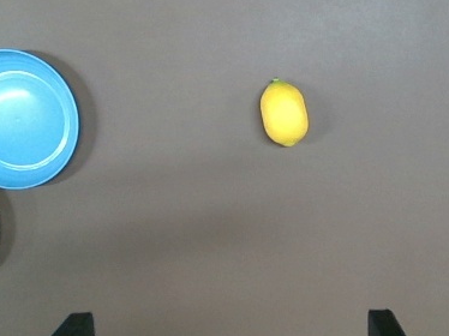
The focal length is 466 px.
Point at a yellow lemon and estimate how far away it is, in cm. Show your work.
Location: (284, 114)
Edge pixels: (276, 78), (290, 145)
Size in the image = √((290 - 276)² + (145 - 78)²) = 68 px
Real size ≈ 9.1 cm
Depth = focal length · real size / size in the image = 466 · 9.1 / 68 = 62.4 cm
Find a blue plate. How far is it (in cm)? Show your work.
Location: (10, 119)
Edge pixels: (10, 49), (10, 189)
Size in the image = 189 - 49 = 140 px
Real size ≈ 19.7 cm
Depth = focal length · real size / size in the image = 466 · 19.7 / 140 = 65.6 cm
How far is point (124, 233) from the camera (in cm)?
69.1
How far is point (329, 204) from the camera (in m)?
0.672
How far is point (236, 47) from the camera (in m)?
0.646
